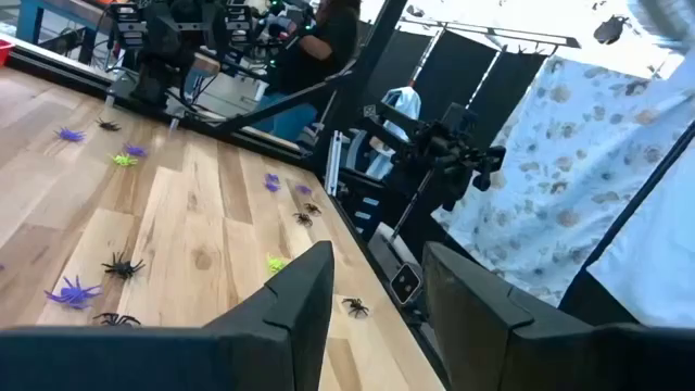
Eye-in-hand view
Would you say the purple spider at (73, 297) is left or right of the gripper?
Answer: That's left.
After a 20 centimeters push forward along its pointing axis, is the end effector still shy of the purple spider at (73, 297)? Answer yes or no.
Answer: no
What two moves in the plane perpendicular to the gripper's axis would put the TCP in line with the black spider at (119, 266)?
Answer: You'd move 21.9 centimeters left and 11.0 centimeters down.
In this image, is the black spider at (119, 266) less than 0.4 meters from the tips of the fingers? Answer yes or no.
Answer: yes
